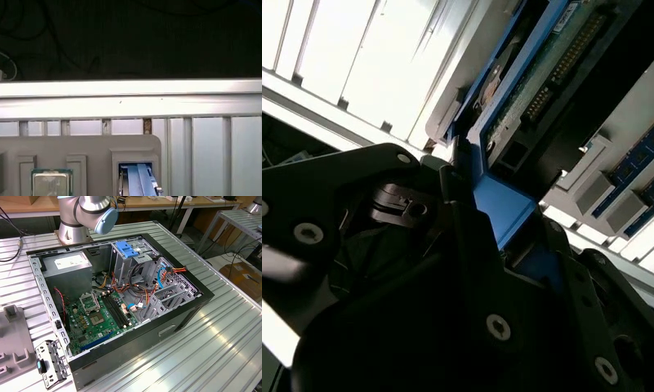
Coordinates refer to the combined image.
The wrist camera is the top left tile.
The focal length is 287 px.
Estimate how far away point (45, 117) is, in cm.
27.6
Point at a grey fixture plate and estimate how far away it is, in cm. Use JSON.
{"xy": [42, 152], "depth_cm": 26.5}
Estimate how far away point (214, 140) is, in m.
0.28
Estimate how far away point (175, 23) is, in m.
1.11
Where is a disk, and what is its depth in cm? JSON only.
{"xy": [140, 185], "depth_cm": 18.0}
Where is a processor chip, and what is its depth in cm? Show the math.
Pixel: (51, 189)
Edges: (31, 189), (72, 189)
Apparent span = 72 - 31 = 41 px
Physical span ≈ 3.6 cm
Depth = focal length × physical span / apparent span = 287 × 3.6 / 41 = 25.2 cm
